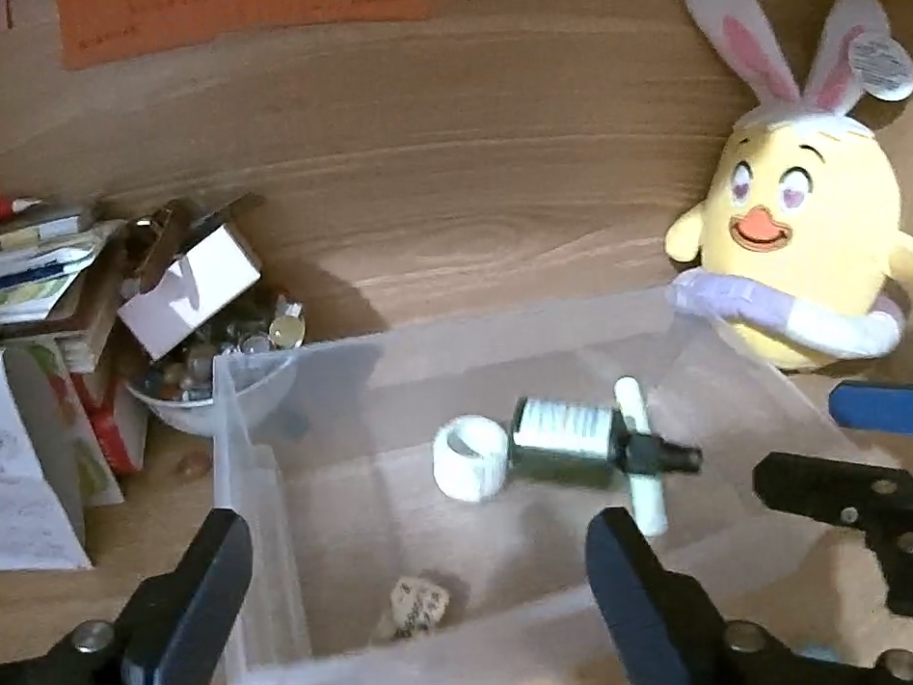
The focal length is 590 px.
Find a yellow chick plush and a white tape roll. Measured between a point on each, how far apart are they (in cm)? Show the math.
Yellow chick plush: at (797, 240), depth ~ 29.8 cm
White tape roll: at (470, 445), depth ~ 29.7 cm
Difference across the image ~ 23.1 cm
Depth difference = 29.8 - 29.7 = 0.1 cm
Total distance = sqrt(difference across the image**2 + depth difference**2) = sqrt(23.1**2 + 0.1**2) = 23.1 cm
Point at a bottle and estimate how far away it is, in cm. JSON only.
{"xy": [556, 441], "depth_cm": 26.4}
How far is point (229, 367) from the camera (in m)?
0.26
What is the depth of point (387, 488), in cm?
30.2
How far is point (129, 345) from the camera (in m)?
0.29
